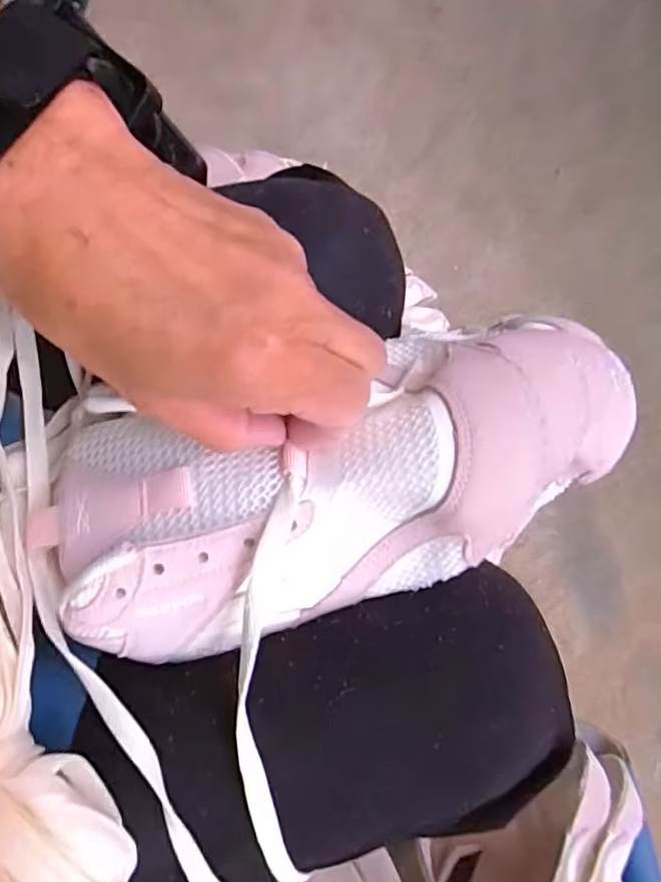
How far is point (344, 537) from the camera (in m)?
0.193
